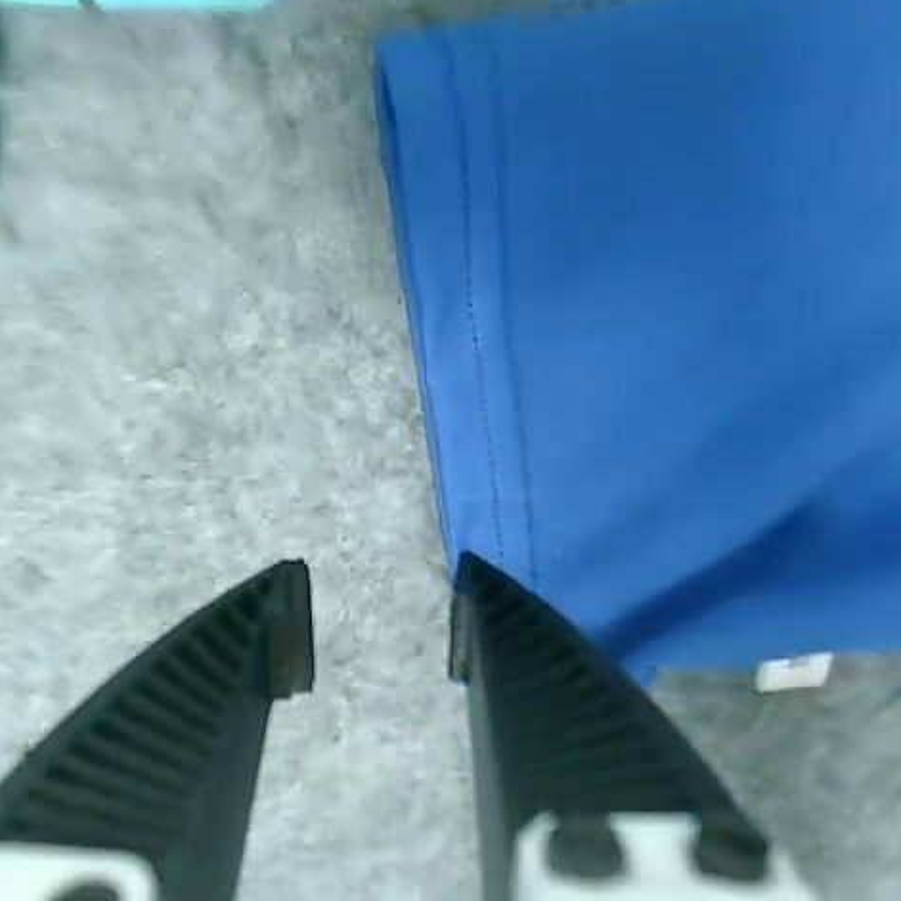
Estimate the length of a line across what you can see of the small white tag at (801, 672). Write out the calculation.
Real size ≈ 1.7 cm
Opposite edges: (757, 677), (831, 669)
Size in pixels = √((831 − 757)² + (677 − 669)²) = 74 px
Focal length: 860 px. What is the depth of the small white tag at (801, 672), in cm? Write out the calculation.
Distance = focal length × real size ÷ size in pixels = 860 × 1.7 ÷ 74 = 19.8 cm
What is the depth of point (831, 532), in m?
0.182
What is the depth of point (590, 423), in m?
0.176
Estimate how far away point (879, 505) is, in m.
0.181
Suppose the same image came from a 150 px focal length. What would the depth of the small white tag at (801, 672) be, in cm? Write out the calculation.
Distance = focal length × real size ÷ size in pixels = 150 × 1.7 ÷ 74 = 3.4 cm
